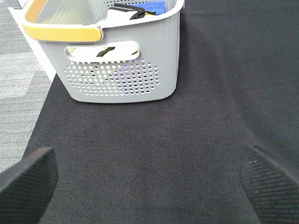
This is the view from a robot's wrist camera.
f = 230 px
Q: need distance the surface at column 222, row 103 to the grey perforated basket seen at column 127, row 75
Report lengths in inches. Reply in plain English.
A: The vector from the surface at column 222, row 103 to the grey perforated basket seen at column 127, row 75 has a length of 7.5 inches.
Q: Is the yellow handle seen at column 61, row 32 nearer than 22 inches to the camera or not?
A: Yes
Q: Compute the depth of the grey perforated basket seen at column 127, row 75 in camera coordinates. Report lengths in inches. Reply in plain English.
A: The depth of the grey perforated basket seen at column 127, row 75 is 15.9 inches.
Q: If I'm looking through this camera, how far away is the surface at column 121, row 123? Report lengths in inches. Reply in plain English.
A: The surface at column 121, row 123 lies at roughly 17.4 inches from the camera.
